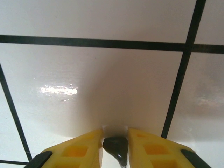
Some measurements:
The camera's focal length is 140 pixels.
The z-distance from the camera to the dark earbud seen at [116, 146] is 3.5 in.
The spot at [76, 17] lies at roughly 2.5 in from the camera.
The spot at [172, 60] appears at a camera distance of 2.7 in.
